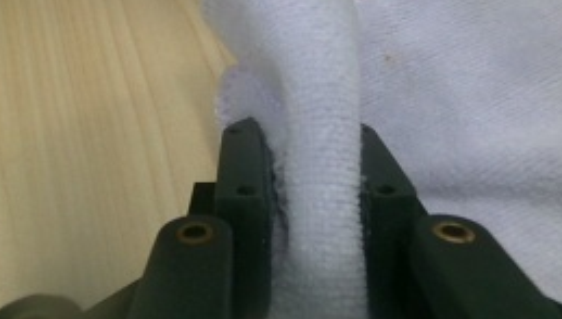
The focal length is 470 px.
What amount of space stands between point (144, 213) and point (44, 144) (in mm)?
41

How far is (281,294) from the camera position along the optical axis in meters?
0.084

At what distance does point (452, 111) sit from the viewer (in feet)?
0.359

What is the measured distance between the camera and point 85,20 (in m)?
0.154

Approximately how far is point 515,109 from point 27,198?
126 millimetres

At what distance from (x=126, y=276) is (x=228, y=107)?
0.160 feet

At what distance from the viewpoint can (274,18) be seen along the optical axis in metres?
0.089

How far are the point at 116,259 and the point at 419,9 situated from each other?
10.4 cm

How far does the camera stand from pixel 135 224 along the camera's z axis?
0.399ft

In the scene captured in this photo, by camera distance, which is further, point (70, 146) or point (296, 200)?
point (70, 146)

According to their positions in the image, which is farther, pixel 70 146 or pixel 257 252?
pixel 70 146

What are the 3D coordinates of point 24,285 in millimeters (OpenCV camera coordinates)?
(-65, 32, 118)

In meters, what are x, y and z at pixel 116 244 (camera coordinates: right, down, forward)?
(-0.042, 0.022, 0.120)

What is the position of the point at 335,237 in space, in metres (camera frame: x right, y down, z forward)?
(0.009, 0.013, 0.082)

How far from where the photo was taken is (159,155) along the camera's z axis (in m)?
0.129

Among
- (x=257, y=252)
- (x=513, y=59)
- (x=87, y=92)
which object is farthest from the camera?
(x=87, y=92)

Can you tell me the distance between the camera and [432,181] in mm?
99

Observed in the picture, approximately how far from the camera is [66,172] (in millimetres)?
130

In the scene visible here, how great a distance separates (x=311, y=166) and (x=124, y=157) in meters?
0.067

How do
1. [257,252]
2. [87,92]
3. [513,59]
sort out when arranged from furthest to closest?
[87,92]
[513,59]
[257,252]

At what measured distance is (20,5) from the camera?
6.32 inches

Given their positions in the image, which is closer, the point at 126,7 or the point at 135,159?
the point at 135,159

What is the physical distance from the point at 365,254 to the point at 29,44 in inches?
5.25
